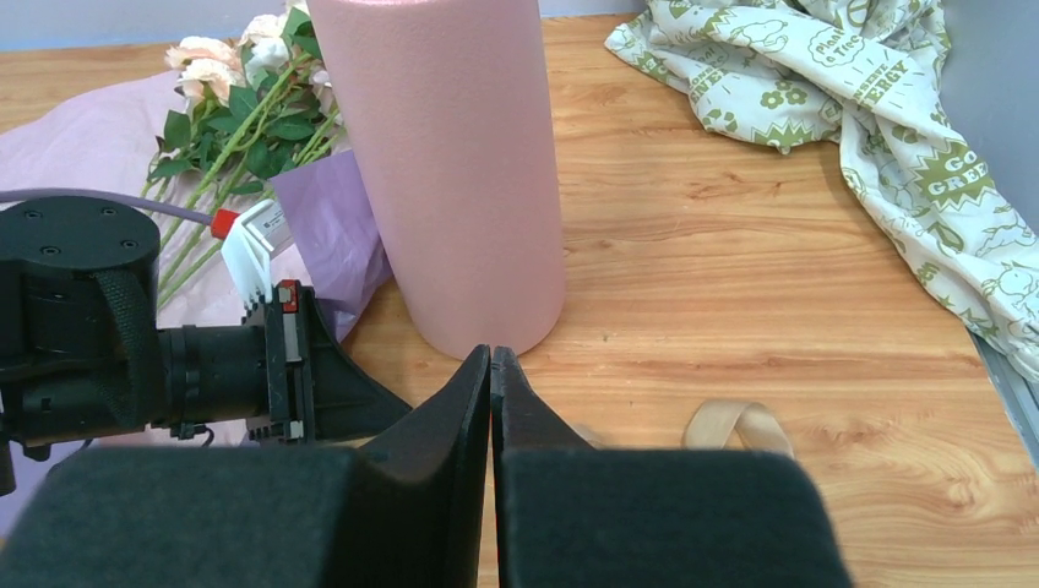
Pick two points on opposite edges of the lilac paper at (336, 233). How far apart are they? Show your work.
Real span ~ 10.4 cm
Endpoints: (311, 164), (364, 306)
Apparent span = sqrt((364 - 311)**2 + (306 - 164)**2) = 152 px
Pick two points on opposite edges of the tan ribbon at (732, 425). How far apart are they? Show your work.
Real span ~ 6.1 cm
Endpoints: (690, 422), (782, 430)
Apparent span = sqrt((782 - 690)**2 + (430 - 422)**2) = 92 px
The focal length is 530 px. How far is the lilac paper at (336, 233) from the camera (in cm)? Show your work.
Depth = focal length * real span / apparent span = 530 * 10.4 / 152 = 36.3 cm
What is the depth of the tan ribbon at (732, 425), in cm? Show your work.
Depth = focal length * real span / apparent span = 530 * 6.1 / 92 = 35.1 cm
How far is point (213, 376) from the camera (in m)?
0.290
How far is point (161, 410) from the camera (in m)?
0.265
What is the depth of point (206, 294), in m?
0.448
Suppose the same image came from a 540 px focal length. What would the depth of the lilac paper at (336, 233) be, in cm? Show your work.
Depth = focal length * real span / apparent span = 540 * 10.4 / 152 = 36.9 cm
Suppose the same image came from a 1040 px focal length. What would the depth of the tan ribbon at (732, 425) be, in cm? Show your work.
Depth = focal length * real span / apparent span = 1040 * 6.1 / 92 = 69.0 cm
